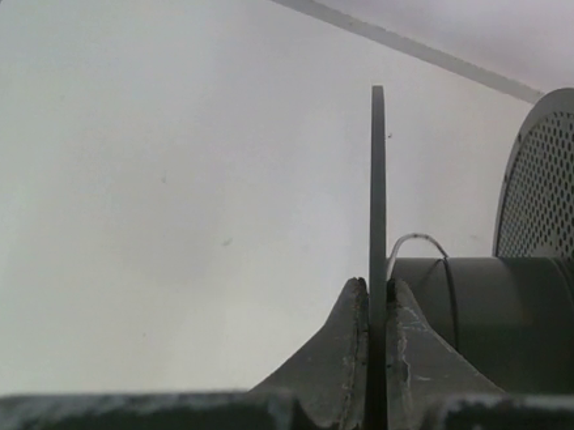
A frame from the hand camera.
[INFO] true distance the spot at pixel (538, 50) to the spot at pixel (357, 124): 209 mm
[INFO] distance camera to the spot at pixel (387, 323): 109 mm
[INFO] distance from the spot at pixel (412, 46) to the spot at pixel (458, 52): 52 mm
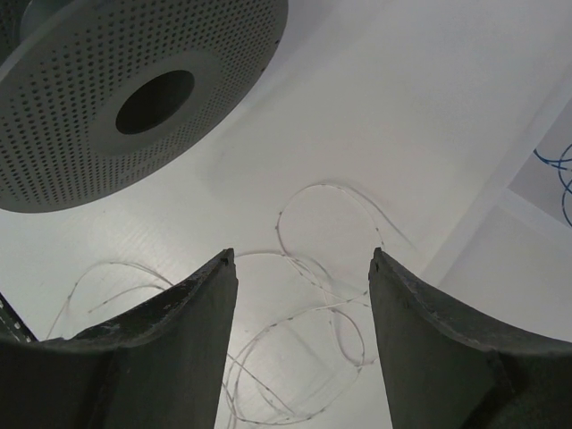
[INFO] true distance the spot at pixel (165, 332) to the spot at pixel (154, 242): 308 mm
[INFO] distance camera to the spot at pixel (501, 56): 318 mm
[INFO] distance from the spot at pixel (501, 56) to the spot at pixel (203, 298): 339 mm
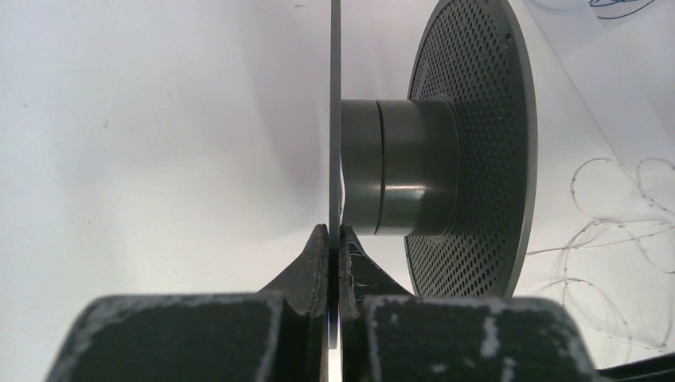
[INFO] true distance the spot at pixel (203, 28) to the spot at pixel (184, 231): 200 mm
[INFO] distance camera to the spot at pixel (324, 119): 340 mm
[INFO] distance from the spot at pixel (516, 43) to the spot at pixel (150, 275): 326 mm
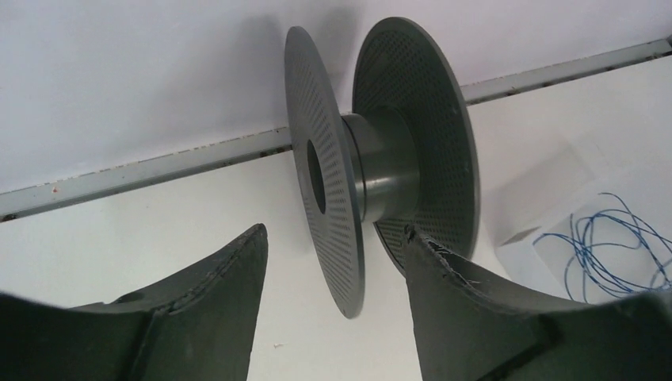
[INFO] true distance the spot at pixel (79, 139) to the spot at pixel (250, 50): 159 mm
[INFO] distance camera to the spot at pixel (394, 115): 226 mm
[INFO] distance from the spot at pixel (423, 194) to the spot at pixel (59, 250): 313 mm
